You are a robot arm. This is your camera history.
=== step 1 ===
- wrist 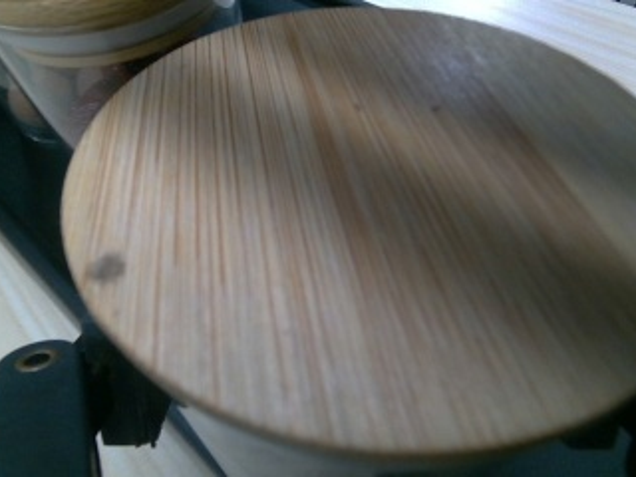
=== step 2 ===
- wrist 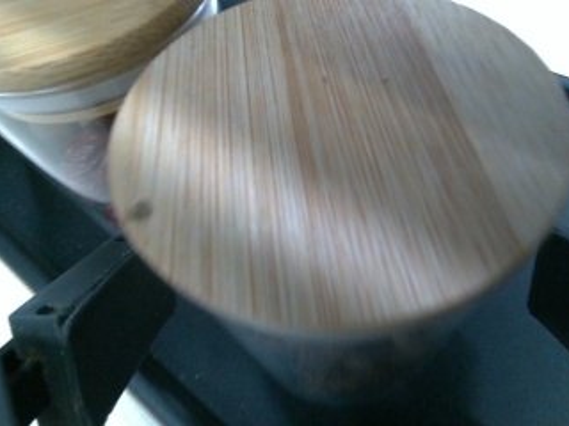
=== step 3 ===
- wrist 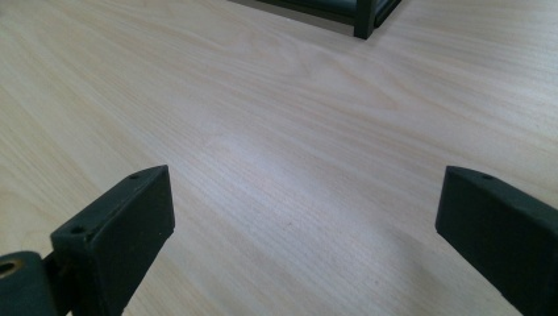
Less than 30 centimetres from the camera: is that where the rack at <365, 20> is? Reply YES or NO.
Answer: YES
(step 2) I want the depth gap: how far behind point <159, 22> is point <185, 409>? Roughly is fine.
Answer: ~4 centimetres
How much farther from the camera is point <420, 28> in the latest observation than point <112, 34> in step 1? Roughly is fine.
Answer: 11 centimetres
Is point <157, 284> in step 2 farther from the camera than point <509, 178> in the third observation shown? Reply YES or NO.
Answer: NO
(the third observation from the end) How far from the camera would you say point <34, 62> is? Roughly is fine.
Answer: ~9 centimetres
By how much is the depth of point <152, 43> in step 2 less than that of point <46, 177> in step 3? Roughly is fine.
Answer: 8 centimetres
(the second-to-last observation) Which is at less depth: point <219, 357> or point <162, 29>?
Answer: Point <162, 29>
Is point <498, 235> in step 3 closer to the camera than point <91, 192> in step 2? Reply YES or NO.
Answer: YES
